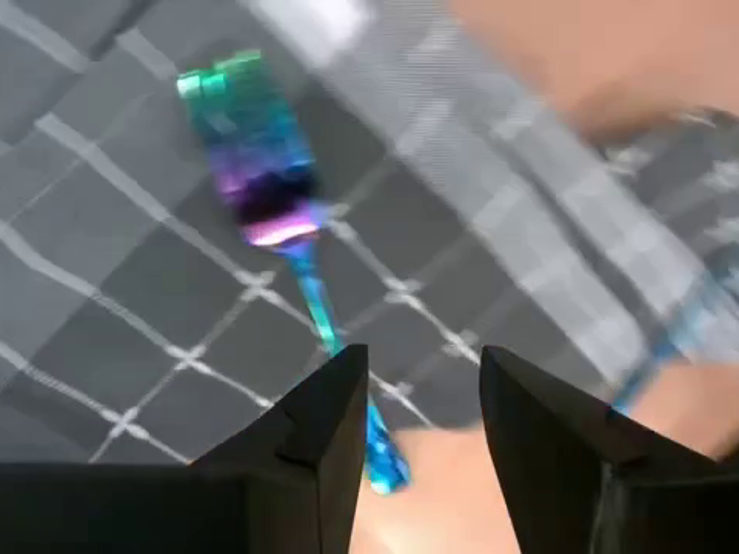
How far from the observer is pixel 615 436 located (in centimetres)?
6.4

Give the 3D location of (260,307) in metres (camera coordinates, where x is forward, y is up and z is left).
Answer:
(0.159, -0.010, 0.035)

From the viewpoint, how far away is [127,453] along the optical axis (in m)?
0.17

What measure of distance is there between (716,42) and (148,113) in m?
0.20

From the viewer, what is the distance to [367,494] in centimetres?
21.9

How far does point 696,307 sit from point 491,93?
0.449 feet

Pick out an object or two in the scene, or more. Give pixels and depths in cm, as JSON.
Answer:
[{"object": "teal fork", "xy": [270, 186], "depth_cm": 13.4}]

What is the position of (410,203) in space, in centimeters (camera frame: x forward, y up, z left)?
(15.7, 2.3, -1.3)

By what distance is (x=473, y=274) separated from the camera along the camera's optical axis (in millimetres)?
170

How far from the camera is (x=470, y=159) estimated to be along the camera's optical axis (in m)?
0.16

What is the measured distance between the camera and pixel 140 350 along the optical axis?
0.504 feet

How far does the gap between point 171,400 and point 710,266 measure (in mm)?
221

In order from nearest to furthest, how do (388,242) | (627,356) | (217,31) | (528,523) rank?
(528,523), (217,31), (388,242), (627,356)

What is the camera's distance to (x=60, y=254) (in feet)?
0.45

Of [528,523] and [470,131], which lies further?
[470,131]

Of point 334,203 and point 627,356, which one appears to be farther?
point 627,356

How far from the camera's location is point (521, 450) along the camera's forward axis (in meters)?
0.08

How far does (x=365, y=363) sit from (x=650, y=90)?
0.16 m
